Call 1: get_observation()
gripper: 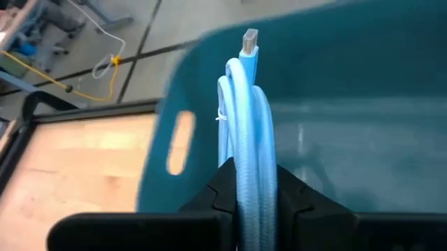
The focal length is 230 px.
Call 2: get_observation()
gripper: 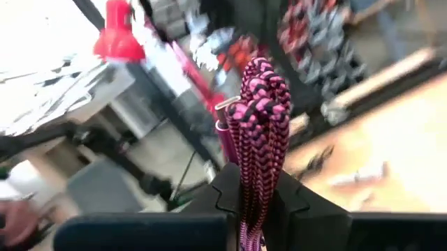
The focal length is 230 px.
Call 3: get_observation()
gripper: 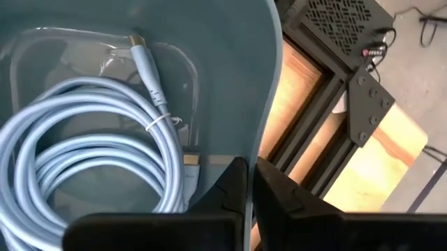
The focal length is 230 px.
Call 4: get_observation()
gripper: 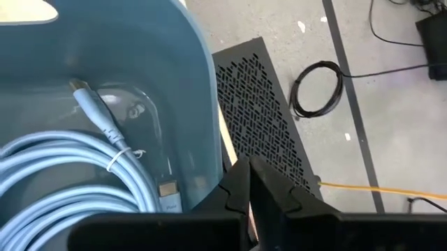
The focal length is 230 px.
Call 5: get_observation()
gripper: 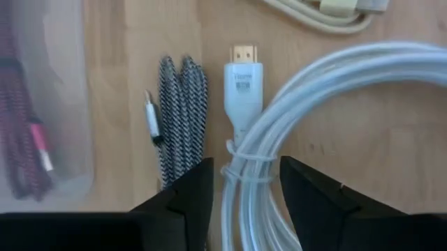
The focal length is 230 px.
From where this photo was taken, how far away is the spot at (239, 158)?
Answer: 4.3 inches.
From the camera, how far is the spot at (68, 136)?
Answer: 5.8 inches.
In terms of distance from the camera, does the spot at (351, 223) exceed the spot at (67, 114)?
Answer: No.
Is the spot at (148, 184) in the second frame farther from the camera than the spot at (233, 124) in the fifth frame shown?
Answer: Yes.
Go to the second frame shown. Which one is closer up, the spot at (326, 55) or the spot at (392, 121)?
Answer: The spot at (392, 121).
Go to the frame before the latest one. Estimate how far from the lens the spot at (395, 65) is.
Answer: 49.5 inches.
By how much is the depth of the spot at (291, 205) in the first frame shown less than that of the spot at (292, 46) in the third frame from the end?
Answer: 8.1 inches.
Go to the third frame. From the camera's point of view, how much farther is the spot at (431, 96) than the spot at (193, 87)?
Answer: 44.2 inches.
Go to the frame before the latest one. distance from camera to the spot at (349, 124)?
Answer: 47.7 inches.
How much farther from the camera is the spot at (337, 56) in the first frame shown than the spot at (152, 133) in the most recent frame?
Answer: 2.8 inches.
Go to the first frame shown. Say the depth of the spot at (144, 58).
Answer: 83.0 inches.
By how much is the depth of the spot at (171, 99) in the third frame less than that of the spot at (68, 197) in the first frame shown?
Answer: 8.3 inches.
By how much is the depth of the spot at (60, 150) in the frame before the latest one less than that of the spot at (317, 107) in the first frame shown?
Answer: 3.3 inches.
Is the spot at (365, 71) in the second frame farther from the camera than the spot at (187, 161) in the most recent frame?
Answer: Yes.
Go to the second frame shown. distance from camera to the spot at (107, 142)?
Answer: 28.8 inches.
